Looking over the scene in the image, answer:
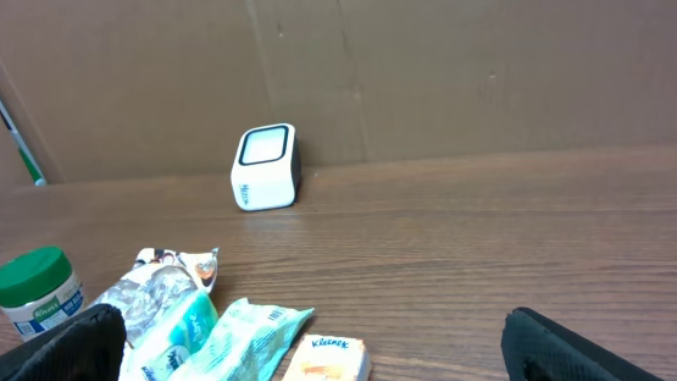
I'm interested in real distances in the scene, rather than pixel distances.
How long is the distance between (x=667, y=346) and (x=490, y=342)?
110 millimetres

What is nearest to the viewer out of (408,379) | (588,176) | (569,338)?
(569,338)

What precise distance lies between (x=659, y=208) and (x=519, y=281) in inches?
7.16

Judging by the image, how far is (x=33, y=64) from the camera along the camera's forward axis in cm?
76.4

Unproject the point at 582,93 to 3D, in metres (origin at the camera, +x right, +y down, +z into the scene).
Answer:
(0.315, -0.126, 0.524)

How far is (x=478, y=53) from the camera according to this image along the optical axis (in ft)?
1.745

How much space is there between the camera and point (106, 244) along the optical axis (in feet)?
1.854

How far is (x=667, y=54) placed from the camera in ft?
1.578

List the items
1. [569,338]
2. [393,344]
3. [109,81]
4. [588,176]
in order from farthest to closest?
[109,81], [588,176], [393,344], [569,338]

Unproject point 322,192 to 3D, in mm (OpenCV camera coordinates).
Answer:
(-24, 2, 584)

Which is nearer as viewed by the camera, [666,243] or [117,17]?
[666,243]

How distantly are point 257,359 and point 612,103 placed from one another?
525mm

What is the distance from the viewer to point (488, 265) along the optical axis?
38.0 cm

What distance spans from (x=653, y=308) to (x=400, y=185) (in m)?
0.305

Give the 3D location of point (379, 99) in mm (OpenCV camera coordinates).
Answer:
(62, -138, 600)

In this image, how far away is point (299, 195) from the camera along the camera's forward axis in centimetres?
58.5

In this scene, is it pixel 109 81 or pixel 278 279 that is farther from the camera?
pixel 109 81

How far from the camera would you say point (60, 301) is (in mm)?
370

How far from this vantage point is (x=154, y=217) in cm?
61.7

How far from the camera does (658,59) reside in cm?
48.5

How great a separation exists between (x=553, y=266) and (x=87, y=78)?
0.833 meters

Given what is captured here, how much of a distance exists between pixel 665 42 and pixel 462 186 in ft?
0.920

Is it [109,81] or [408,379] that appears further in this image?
[109,81]
